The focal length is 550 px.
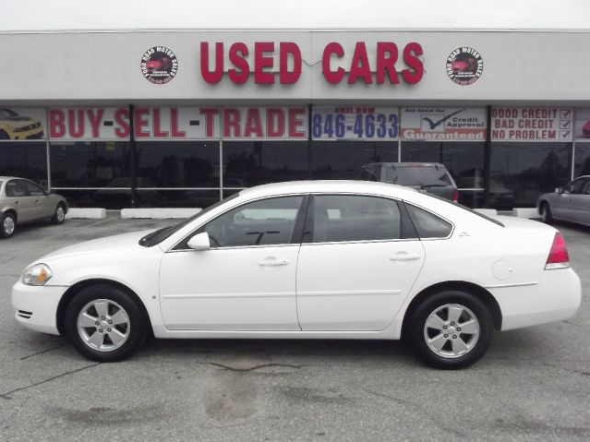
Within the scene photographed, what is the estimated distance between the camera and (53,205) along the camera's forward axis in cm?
1474

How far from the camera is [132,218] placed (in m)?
16.5

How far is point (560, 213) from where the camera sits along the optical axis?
1419 centimetres

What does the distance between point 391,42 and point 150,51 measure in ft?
21.9

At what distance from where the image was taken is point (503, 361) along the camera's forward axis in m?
4.72

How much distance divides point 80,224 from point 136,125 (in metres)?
3.81

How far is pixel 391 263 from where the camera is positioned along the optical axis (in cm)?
447

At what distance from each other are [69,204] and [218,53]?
705 centimetres

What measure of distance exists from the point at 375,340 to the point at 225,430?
207 cm

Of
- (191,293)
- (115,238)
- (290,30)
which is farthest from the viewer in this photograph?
(290,30)

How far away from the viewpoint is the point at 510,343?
5170mm

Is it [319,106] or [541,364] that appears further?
[319,106]

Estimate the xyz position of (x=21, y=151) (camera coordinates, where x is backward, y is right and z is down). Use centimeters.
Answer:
(-1752, -873, -221)

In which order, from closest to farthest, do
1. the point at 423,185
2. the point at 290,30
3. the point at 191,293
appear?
the point at 191,293
the point at 423,185
the point at 290,30

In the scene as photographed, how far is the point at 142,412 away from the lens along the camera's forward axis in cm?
376

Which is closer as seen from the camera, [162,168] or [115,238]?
[115,238]

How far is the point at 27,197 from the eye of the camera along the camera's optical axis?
1348 cm

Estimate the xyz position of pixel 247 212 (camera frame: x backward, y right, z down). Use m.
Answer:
(-4.72, -0.40, -0.07)

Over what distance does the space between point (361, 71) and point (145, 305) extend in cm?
1177

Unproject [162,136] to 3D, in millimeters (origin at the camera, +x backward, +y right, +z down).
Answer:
(-17137, -4153, -2654)

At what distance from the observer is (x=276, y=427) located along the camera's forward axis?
3.54 m

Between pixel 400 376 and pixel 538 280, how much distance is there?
1.38 meters
